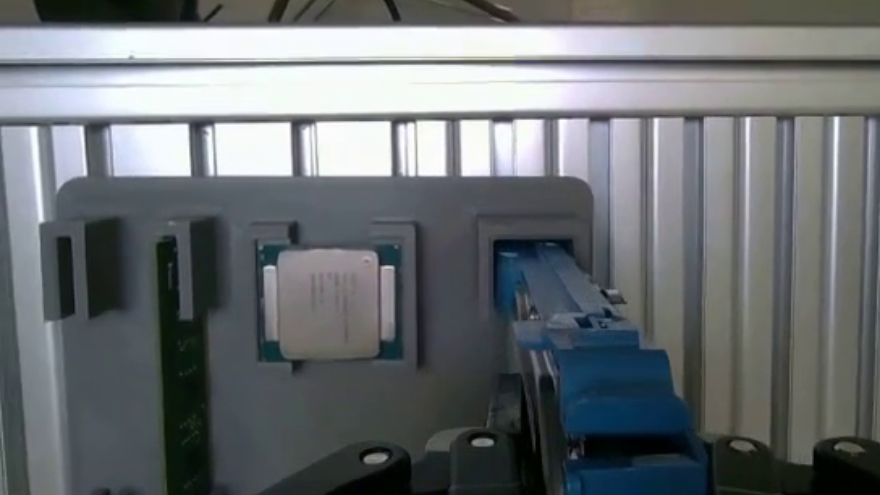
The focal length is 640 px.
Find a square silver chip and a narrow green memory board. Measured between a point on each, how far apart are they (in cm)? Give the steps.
Square silver chip: at (329, 298), depth ≈ 24.8 cm
Narrow green memory board: at (181, 338), depth ≈ 23.4 cm
Gap in the image plane ≈ 5.3 cm
Depth gap = 24.8 − 23.4 = 1.4 cm
Total distance = √(gap in the image plane² + depth gap²) = √(5.3² + 1.4²) = 5.5 cm
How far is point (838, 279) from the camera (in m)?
0.286
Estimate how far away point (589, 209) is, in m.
0.265
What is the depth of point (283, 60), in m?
0.261
